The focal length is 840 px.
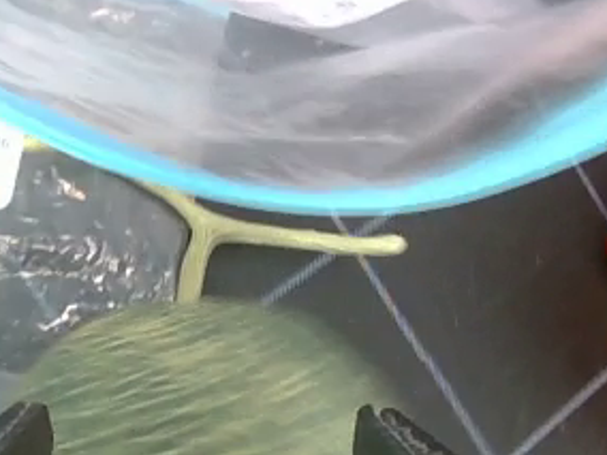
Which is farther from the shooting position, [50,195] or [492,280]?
[492,280]

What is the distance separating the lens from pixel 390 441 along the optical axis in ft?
0.406

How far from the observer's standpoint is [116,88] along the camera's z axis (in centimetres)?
29.1

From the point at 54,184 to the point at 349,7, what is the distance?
0.131m

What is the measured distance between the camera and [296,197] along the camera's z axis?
0.987 feet

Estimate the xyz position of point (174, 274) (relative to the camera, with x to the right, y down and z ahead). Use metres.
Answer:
(-0.045, 0.016, 0.289)

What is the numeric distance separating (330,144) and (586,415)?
0.155 m

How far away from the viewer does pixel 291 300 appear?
1.001ft

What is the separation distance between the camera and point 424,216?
0.332 m

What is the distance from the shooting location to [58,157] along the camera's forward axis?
11.00 inches

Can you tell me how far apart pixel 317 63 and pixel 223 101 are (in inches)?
1.57

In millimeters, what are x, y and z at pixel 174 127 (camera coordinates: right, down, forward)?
(-46, -35, 297)

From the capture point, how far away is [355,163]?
1.029ft

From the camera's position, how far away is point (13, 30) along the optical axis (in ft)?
0.919

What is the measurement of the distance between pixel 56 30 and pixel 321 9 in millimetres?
99

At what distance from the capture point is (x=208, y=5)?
1.015ft

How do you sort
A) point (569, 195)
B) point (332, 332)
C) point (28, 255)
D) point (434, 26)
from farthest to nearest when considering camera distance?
1. point (569, 195)
2. point (434, 26)
3. point (332, 332)
4. point (28, 255)

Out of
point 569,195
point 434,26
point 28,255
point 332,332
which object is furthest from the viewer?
point 569,195

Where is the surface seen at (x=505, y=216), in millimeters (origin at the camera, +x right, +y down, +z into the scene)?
(80, -3, 348)

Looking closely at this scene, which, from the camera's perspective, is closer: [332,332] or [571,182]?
[332,332]

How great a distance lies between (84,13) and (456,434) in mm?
207

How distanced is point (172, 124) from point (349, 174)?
0.067 m

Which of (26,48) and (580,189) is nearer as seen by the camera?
(26,48)
